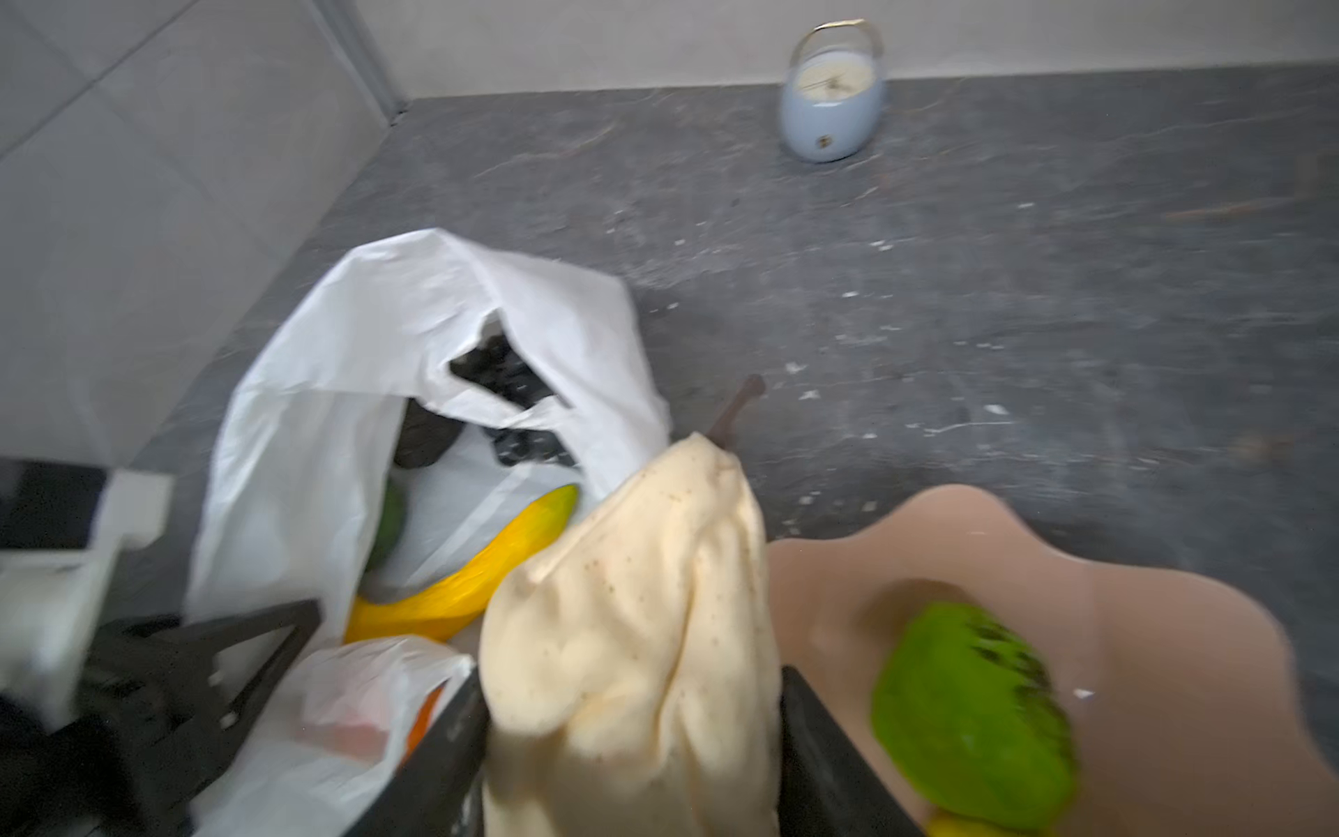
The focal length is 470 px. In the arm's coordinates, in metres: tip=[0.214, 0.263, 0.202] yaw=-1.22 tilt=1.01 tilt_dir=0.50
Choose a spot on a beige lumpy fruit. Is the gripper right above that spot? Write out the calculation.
Beige lumpy fruit: pixel (630, 579)
Going straight down, the gripper lands at: (636, 685)
Offset right in the picture ~ 0.004 m
Offset up in the picture ~ 0.014 m
Picture right, in the arm's axes = (cos(yaw), sin(yaw)) = (cos(-1.22), sin(-1.22)) = (0.344, -0.939)
Picture up, in the arm's axes = (-sin(yaw), cos(yaw)) = (0.939, 0.344)
Move = offset right * picture right + offset up * picture up = 0.004 * (0.344, -0.939) + 0.014 * (0.939, 0.344) = (0.015, 0.001) m
New position = tip + move = (0.214, 0.263) + (0.015, 0.001) = (0.229, 0.264) m
Length of the move = sqrt(0.015**2 + 0.001**2) = 0.015 m
Lined up (within 0.02 m)? 0.015 < 0.02, so yes
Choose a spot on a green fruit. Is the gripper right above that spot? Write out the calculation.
Green fruit: pixel (971, 710)
Going straight down, the gripper lands at: (636, 685)
Offset right in the picture ~ 0.100 m
Offset up in the picture ~ -0.004 m
Picture right, in the arm's axes = (cos(yaw), sin(yaw)) = (cos(-1.22), sin(-1.22)) = (0.344, -0.939)
Picture up, in the arm's axes = (-sin(yaw), cos(yaw)) = (0.939, 0.344)
Move = offset right * picture right + offset up * picture up = 0.100 * (0.344, -0.939) + (-0.004) * (0.939, 0.344) = (0.031, -0.095) m
New position = tip + move = (0.214, 0.263) + (0.031, -0.095) = (0.245, 0.168) m
Length of the move = sqrt(0.031**2 + (-0.095)**2) = 0.100 m
Lined up (within 0.02 m)? 0.100 >= 0.02, so no
